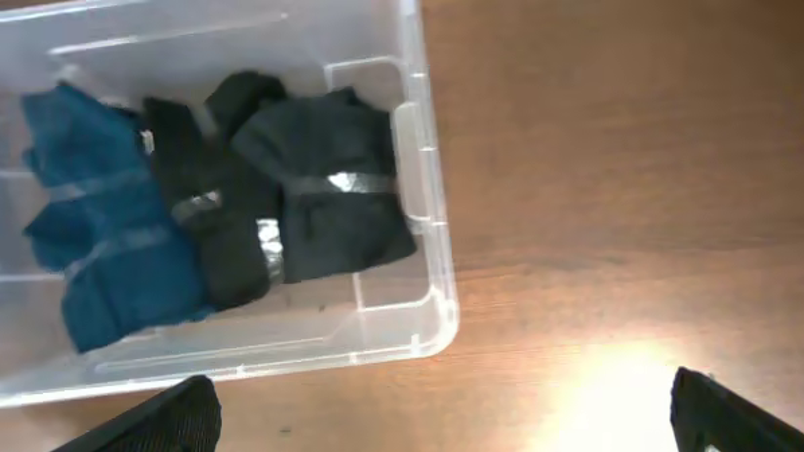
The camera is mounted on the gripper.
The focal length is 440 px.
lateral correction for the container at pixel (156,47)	left
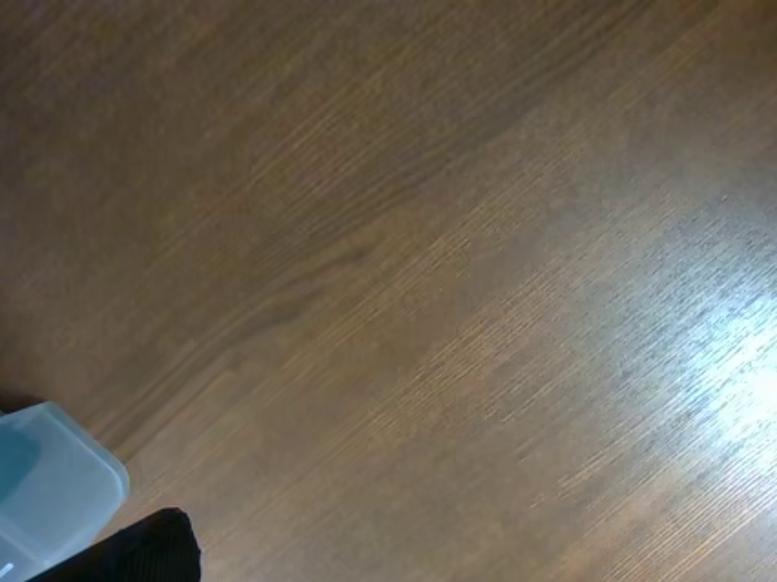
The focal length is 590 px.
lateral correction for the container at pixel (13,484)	left
